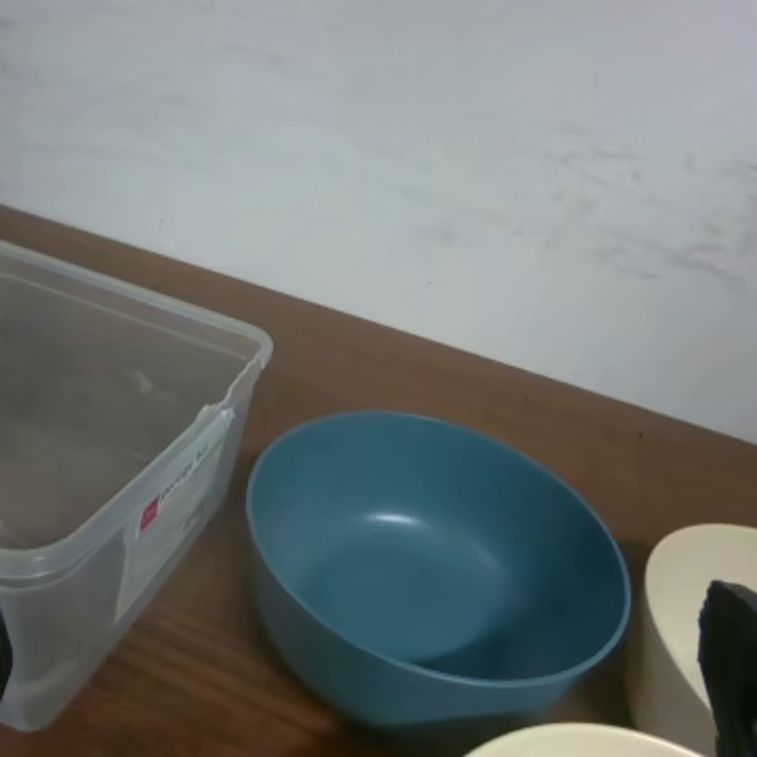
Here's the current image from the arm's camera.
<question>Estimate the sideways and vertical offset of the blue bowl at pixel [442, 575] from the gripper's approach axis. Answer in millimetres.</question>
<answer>54 mm to the right, 172 mm down</answer>
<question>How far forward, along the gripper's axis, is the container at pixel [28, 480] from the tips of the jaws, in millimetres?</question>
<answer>about 230 mm</answer>
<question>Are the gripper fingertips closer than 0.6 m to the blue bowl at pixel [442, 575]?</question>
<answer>yep</answer>
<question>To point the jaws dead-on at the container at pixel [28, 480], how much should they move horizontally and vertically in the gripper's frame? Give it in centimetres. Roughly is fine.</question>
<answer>16 cm to the left, 13 cm down</answer>
